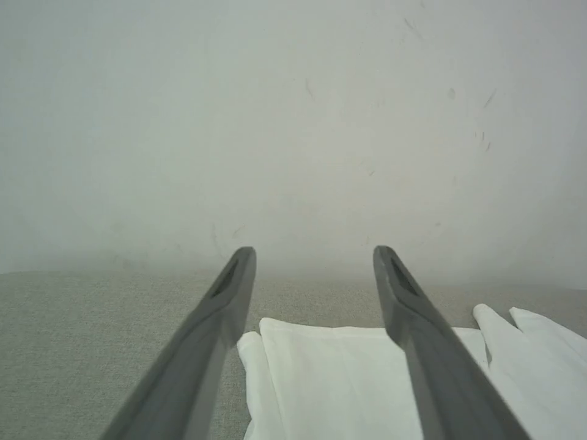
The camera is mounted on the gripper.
* **sensor-to-spot at <63, 140> distance:** 42.4 cm
* **depth of the pale wall at <326, 123>:** 40.7 cm
* **the shirt at <332, 379> distance from lens:** 28.9 cm
* **depth reading for the spot at <568, 395>:** 28.8 cm
* **the spot at <150, 91> distance from viewpoint:** 38.9 cm
* **depth reading for the spot at <329, 409>:** 26.4 cm
* **farther from camera (the spot at <167, 383> vs the spot at <277, 69>):** The spot at <277, 69>
